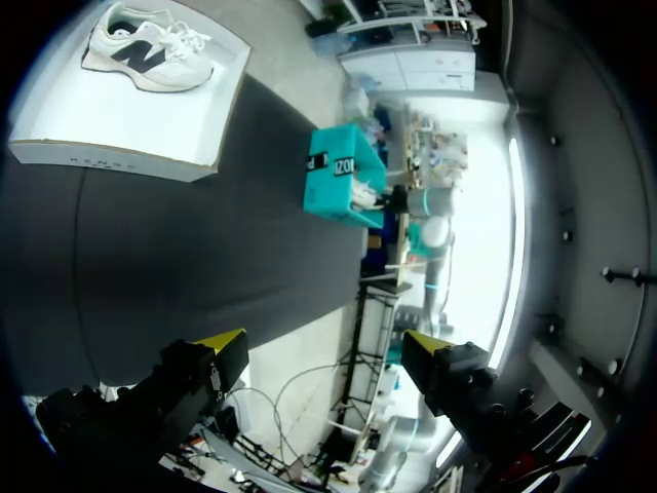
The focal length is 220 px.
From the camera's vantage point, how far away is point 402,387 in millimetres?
2878

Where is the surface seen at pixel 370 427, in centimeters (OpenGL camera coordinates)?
(78.1, -329.2, -300.8)

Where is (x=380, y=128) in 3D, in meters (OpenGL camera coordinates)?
(0.696, 1.638, -2.511)

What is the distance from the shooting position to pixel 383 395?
9.601ft

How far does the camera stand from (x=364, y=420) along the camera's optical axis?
338.8 centimetres

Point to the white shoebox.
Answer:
[132,134]

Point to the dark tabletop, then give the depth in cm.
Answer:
(184,236), 33.9 cm

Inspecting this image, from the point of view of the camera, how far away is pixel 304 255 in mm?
709

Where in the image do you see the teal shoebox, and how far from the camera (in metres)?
(334,185), 0.611 metres

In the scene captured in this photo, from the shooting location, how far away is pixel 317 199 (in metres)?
0.64

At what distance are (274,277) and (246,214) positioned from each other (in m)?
0.20

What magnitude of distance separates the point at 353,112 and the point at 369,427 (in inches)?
201.69

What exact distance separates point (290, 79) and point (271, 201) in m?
1.72

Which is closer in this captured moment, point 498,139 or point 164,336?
point 164,336

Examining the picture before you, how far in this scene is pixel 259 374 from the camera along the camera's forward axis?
5.150 ft

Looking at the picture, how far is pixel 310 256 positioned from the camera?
2.426 ft

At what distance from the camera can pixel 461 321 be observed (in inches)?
106.98

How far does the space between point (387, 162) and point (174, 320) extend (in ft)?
11.64

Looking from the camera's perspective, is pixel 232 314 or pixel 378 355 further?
pixel 378 355

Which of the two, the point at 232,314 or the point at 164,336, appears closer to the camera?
the point at 164,336
